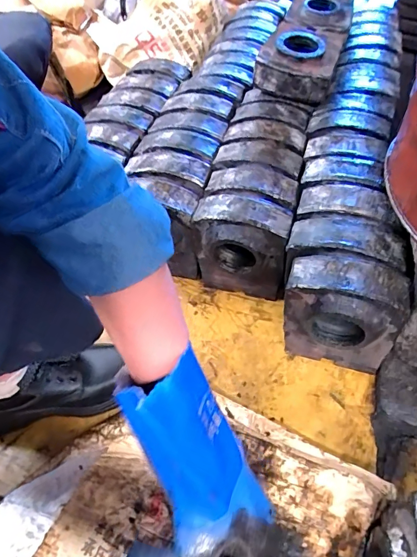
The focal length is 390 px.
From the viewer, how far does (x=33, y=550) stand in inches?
19.49

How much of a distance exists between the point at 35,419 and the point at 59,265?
388 mm

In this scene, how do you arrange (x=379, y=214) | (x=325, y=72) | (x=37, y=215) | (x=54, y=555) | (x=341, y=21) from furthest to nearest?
(x=341, y=21) → (x=325, y=72) → (x=379, y=214) → (x=54, y=555) → (x=37, y=215)

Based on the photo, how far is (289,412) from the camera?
0.571 meters

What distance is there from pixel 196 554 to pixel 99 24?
147.7 cm

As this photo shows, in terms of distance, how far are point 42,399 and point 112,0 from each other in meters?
1.507

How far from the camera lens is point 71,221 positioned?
26.9 centimetres

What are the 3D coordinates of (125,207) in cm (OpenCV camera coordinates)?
(-6.3, -5.4, 29.7)

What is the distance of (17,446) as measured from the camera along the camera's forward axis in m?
0.578

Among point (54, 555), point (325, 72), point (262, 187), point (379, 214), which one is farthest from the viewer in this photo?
point (325, 72)

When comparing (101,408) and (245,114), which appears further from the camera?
(245,114)

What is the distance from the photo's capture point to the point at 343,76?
0.877 m

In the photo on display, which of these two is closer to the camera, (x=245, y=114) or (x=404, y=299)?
(x=404, y=299)

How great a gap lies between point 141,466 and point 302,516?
8.20 inches

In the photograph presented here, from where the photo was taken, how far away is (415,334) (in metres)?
0.536

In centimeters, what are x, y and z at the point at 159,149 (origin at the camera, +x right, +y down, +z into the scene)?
(-9.1, -24.2, 72.2)

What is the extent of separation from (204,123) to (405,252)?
18.45 inches

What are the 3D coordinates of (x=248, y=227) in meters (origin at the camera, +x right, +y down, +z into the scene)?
(0.059, -0.077, 0.576)

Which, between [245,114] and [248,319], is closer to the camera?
[248,319]

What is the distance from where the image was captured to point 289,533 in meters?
0.476

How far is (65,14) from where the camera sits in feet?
4.238

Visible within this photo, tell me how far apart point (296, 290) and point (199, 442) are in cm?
27.9

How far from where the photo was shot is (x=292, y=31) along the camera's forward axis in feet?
2.858
